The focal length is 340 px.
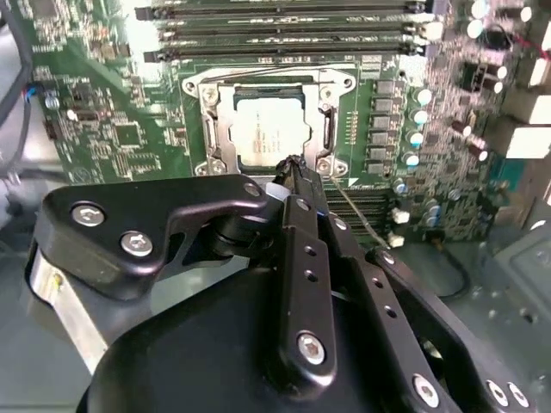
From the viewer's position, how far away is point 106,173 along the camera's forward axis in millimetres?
237

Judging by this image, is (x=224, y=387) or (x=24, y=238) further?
(x=24, y=238)

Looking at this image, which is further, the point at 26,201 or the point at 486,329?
the point at 26,201

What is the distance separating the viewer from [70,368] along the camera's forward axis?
18.1 centimetres

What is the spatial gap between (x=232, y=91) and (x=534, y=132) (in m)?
0.173

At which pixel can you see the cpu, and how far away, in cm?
[267, 134], 21.3 cm

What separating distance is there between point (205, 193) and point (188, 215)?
1.2cm

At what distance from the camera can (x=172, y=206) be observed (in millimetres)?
90

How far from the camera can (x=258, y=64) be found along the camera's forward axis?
19.8cm

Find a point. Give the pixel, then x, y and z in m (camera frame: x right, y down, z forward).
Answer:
(293, 163), at (0.009, -0.019, 0.164)

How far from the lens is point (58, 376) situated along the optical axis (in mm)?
177

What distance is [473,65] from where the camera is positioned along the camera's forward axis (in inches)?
7.71

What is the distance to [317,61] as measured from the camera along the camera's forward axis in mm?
198

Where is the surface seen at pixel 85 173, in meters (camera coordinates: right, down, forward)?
(-0.132, -0.021, 0.237)

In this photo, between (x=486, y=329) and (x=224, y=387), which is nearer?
(x=224, y=387)

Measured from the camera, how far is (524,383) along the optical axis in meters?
0.166

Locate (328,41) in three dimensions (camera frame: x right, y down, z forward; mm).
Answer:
(31, -92, 192)

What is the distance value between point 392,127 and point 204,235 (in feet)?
0.510

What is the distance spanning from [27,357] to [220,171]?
0.153 meters
